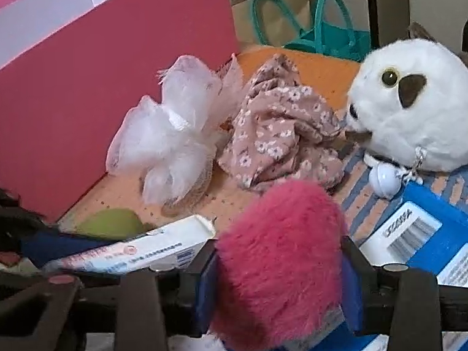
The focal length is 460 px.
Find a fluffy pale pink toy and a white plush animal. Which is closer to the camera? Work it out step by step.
Fluffy pale pink toy: pixel (281, 249), depth ≈ 12.6 cm
White plush animal: pixel (414, 100), depth ≈ 23.1 cm
Depths: 12.6 < 23.1
Closer: fluffy pale pink toy
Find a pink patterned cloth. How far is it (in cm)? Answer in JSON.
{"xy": [284, 127], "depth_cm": 23.2}
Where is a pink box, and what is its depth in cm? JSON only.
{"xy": [19, 94], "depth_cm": 23.2}
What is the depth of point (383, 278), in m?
0.105
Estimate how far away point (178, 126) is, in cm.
25.4
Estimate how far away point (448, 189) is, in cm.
24.8
